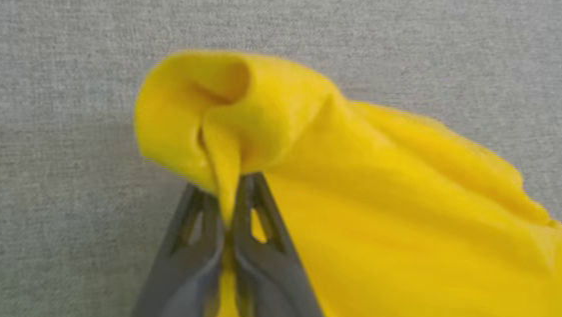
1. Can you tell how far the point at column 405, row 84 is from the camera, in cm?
18.7 cm
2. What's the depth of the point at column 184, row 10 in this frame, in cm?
15.5 cm
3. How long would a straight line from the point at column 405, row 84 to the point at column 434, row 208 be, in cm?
5.0 cm
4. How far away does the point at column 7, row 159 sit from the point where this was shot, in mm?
119 mm
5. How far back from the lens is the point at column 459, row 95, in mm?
198 mm
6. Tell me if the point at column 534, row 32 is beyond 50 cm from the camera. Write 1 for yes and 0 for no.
0
